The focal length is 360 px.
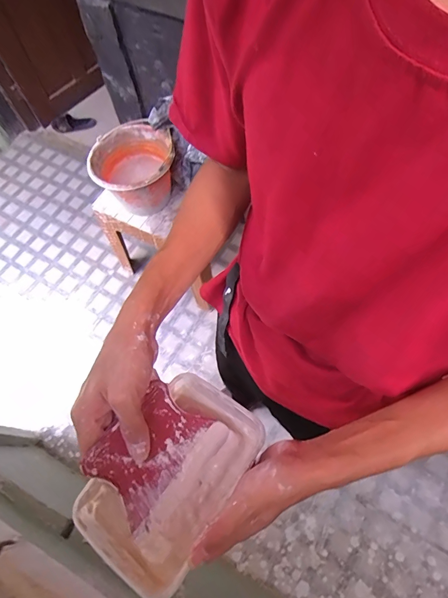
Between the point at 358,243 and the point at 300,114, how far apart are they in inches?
3.58

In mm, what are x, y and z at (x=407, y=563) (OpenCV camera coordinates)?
(602, 868, 1172)

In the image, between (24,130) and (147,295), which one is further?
(24,130)

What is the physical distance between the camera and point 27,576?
21.33 inches

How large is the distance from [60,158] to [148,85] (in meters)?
1.025

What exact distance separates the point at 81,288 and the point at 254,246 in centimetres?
150.9

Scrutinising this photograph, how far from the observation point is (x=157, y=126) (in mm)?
1159

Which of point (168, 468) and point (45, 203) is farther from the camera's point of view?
point (45, 203)

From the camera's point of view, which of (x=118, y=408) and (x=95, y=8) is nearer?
(x=118, y=408)

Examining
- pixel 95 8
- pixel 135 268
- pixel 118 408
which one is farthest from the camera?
pixel 135 268

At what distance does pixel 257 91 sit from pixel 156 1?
936 millimetres

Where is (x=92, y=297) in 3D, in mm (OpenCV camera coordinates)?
(-617, -6, 1680)

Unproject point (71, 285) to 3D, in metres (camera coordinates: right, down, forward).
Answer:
(-0.732, -0.064, 1.714)

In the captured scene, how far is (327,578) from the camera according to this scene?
3.842 feet

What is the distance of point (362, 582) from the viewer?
115.7 cm

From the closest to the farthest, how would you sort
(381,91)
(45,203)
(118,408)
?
1. (381,91)
2. (118,408)
3. (45,203)

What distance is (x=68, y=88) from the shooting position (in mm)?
2214

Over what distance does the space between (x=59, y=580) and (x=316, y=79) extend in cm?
74.2

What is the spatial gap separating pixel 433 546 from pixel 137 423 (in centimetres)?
136.6

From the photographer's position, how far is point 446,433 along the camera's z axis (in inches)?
12.20

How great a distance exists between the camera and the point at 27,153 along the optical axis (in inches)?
82.32

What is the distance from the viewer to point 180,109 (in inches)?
15.03

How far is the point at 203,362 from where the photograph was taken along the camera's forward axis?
1.531 meters
